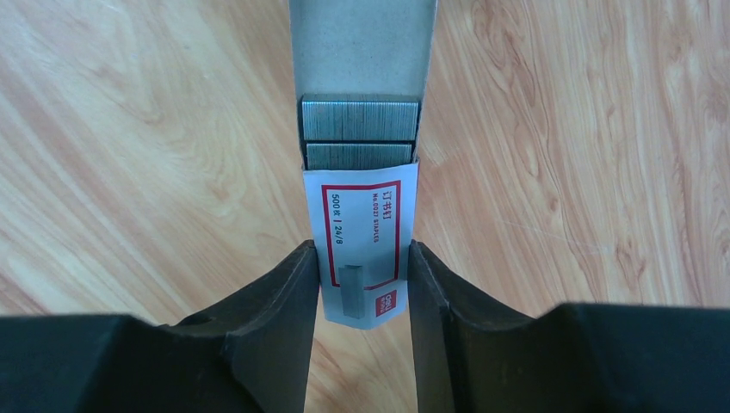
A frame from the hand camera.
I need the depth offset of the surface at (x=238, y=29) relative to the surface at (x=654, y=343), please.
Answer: The surface at (x=238, y=29) sits deeper in the scene than the surface at (x=654, y=343), by 15.2 cm.
